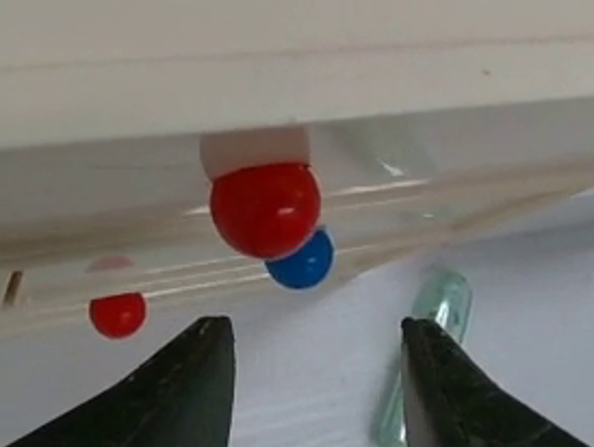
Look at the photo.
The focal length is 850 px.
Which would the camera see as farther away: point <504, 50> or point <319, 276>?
The more distant is point <319, 276>.

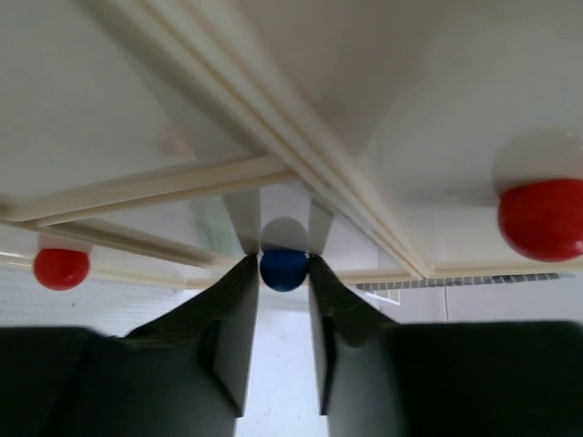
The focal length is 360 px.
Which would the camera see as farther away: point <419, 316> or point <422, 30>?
The more distant is point <419, 316>.

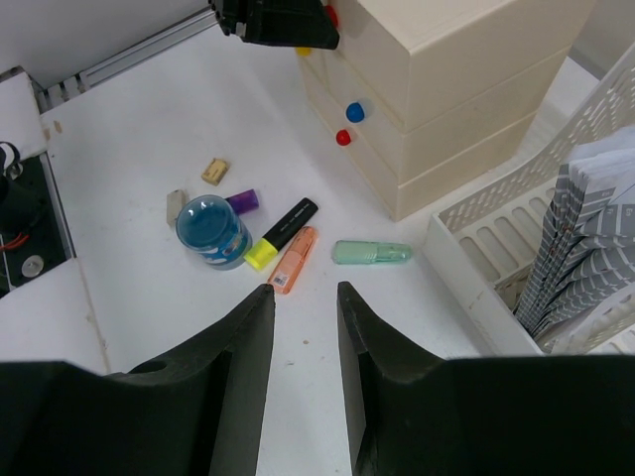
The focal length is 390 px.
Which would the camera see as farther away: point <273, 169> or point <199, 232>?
The more distant is point <273, 169>.

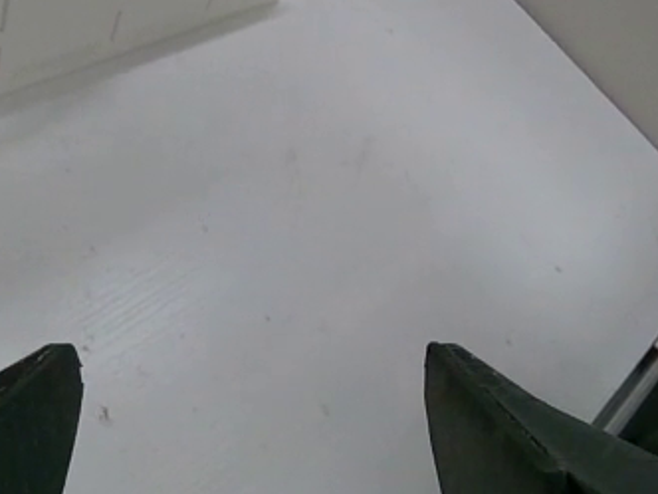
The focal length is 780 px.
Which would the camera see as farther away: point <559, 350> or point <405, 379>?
The more distant is point <559, 350>.

